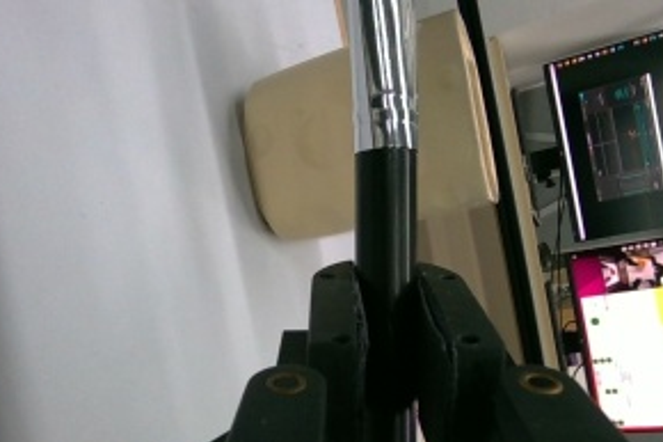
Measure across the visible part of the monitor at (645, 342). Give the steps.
Actual span ≈ 58.4 cm
Endpoints: (627, 243), (662, 430)
Span in the image = √((662 − 627)² + (430 − 243)²) = 190 px
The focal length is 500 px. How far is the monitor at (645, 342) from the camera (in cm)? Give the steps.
Distance from the camera = focal length × actual span ÷ span in the image = 500 × 58.4 ÷ 190 = 153.7 cm
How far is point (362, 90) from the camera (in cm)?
8.0
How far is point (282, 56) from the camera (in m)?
0.305
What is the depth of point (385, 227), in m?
0.081
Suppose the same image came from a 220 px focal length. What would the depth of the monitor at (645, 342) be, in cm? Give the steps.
Distance from the camera = focal length × actual span ÷ span in the image = 220 × 58.4 ÷ 190 = 67.6 cm
